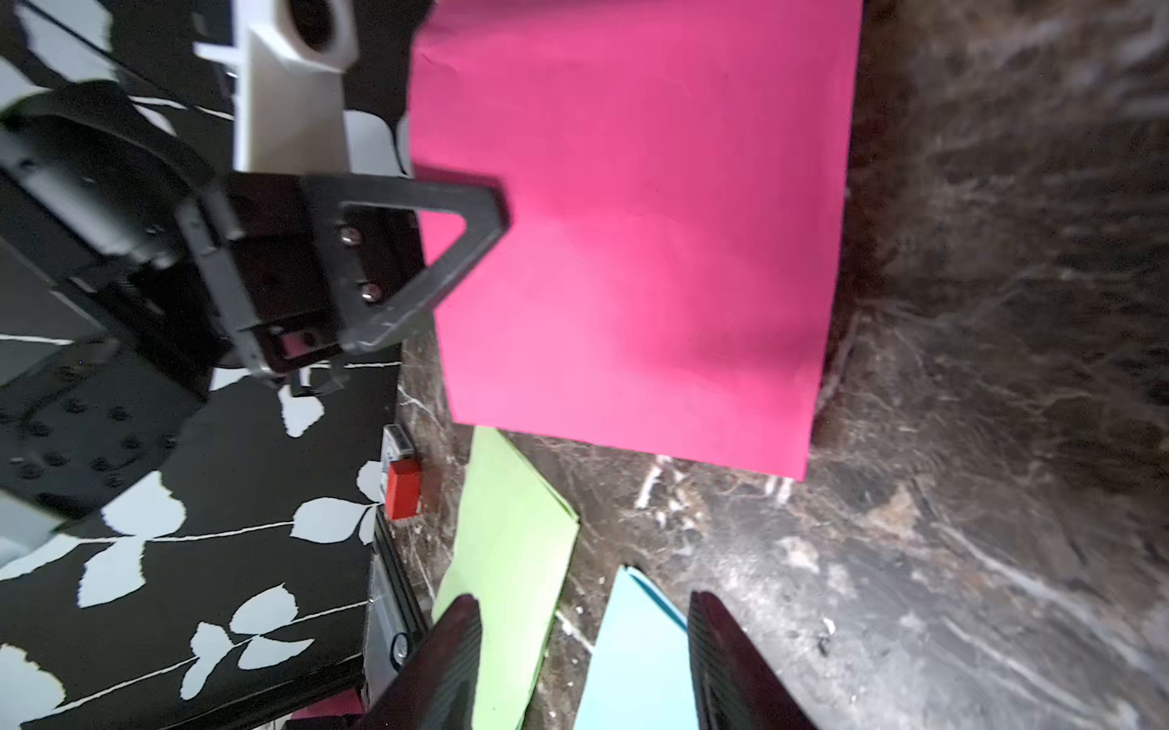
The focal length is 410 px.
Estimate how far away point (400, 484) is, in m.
0.459
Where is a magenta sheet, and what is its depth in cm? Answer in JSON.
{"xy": [651, 120], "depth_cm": 12.6}
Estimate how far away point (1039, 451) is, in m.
0.105
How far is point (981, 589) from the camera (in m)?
0.114
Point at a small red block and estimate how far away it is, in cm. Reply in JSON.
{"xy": [403, 477], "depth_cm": 45.9}
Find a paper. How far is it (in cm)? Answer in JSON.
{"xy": [517, 521], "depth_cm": 29.9}
